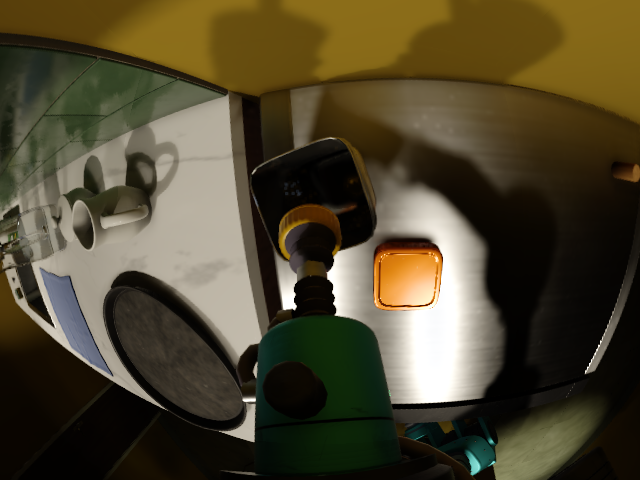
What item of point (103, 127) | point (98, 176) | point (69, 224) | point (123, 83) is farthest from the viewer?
point (98, 176)

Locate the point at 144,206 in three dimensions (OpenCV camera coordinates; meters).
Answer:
(-0.200, -0.038, 0.248)

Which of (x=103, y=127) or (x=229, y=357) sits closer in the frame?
(x=103, y=127)

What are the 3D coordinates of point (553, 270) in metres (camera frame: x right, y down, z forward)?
(0.303, 0.040, 0.240)

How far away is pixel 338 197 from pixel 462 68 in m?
0.190

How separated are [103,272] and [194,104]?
0.374 meters

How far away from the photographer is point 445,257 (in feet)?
0.884

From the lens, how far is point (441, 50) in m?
0.155

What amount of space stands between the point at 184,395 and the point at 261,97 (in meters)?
0.552

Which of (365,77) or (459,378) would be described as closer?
(365,77)

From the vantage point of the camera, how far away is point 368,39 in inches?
5.84

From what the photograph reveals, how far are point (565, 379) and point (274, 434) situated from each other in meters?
0.556

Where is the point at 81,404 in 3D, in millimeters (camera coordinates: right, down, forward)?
(-2287, 1577, 1363)

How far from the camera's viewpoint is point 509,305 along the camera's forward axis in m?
0.266

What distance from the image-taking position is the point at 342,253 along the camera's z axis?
0.294m

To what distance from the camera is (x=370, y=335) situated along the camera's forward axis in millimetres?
72

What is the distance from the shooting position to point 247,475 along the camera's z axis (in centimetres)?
3.4

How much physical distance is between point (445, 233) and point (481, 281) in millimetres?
80

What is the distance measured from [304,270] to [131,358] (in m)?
0.591

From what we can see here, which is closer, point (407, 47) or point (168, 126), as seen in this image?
point (407, 47)

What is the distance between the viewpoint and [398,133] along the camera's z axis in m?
0.244

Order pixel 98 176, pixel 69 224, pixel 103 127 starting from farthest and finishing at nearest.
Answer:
pixel 98 176 > pixel 69 224 > pixel 103 127

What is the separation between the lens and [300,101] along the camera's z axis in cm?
25.4
